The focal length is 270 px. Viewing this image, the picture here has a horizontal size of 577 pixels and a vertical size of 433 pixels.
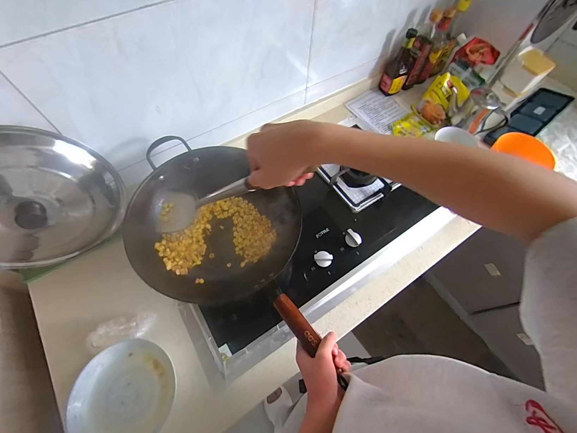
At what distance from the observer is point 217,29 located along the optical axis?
536mm

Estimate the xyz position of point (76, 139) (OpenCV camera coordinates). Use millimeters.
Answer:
(-425, -155, 539)

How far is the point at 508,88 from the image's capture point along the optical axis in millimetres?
861

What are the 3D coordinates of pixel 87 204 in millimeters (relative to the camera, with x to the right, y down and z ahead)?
(-449, -26, 602)

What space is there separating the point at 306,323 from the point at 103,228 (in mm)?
540

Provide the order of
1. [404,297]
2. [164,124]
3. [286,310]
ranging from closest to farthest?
[286,310], [164,124], [404,297]

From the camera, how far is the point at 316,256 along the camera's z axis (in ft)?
2.14

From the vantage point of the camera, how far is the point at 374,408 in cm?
35.9

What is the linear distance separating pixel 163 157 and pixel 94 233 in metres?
0.25

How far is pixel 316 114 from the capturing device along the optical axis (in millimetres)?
921

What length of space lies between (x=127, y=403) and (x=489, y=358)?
1.63 metres

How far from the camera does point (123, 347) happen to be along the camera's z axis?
57.0cm

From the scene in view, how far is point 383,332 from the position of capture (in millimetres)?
1336

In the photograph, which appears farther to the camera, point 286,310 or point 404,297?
point 404,297

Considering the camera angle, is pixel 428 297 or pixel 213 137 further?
pixel 428 297

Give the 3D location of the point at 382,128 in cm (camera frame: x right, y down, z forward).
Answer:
(31.5, -29.8, 90.7)

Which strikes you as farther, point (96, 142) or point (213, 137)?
point (213, 137)

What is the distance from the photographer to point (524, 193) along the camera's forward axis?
0.23 meters

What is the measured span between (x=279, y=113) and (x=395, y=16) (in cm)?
43.1

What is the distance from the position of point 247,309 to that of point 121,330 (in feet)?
0.86

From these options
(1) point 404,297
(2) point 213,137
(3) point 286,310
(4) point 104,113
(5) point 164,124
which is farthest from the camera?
(1) point 404,297

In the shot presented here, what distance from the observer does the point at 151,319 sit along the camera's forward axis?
60.1cm

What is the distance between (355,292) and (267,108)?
0.56 metres
